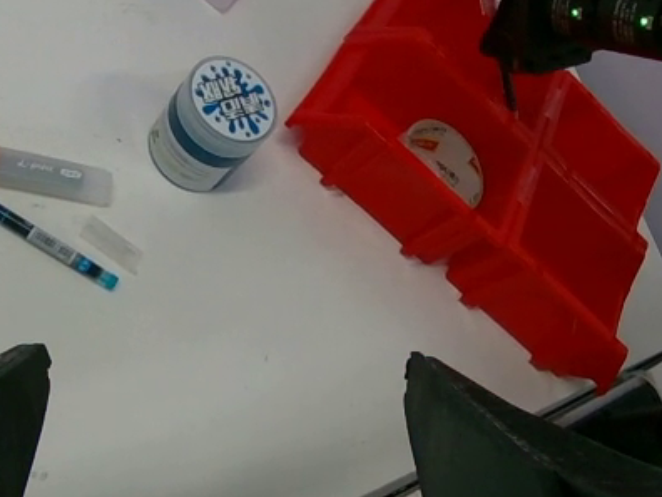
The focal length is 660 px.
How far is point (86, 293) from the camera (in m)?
0.40
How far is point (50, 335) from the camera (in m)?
0.38
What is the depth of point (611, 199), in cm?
67.0
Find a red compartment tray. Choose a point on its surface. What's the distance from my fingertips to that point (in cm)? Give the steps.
Where the fingertips would meet: pixel (222, 364), depth ~ 14.9 cm
Red compartment tray: pixel (418, 67), depth ~ 52.6 cm
Ahead = object depth - fingertip depth = 52.6 - 14.9 = 37.7 cm
Right of the fingertips ~ 14.3 cm
Down from the fingertips ~ -19.5 cm
Distance = sqrt(ahead**2 + right**2 + down**2) = sqrt(37.7**2 + 14.3**2 + (-19.5)**2) = 44.8 cm
